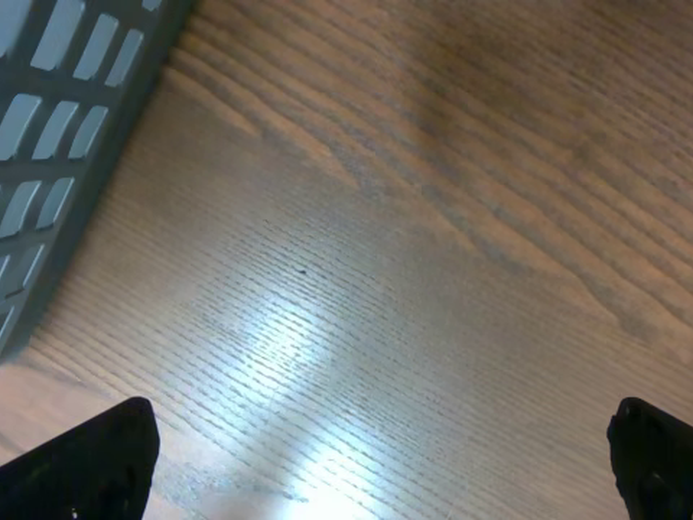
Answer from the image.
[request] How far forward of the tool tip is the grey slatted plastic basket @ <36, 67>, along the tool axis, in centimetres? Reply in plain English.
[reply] The axial distance from the jaws to the grey slatted plastic basket @ <36, 67> is 9.4 cm.
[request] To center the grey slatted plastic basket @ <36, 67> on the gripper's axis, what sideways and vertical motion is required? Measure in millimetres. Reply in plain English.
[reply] In the gripper's frame, pointing the fingers straight at the grey slatted plastic basket @ <36, 67> calls for a shift of 112 mm to the left and 62 mm up.
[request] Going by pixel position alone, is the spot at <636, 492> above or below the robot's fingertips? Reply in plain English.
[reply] The spot at <636, 492> appears below the robot's fingertips in the photo.
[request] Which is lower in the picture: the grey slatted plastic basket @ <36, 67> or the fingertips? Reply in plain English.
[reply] In the picture, the fingertips appear lower than the grey slatted plastic basket @ <36, 67>.
